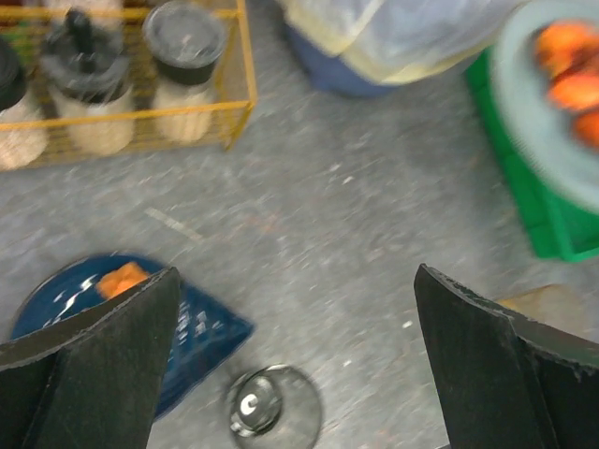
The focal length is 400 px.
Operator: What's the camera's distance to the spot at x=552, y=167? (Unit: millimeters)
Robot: It's 333mm away.
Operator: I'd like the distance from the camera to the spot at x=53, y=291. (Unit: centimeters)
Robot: It's about 36.3cm away.
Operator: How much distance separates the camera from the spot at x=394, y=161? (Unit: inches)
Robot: Looks like 22.8in.
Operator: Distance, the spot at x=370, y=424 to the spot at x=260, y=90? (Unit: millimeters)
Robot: roughly 435mm
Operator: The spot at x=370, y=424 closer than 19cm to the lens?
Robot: no
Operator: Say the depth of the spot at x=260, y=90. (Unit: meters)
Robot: About 0.533m from the camera.
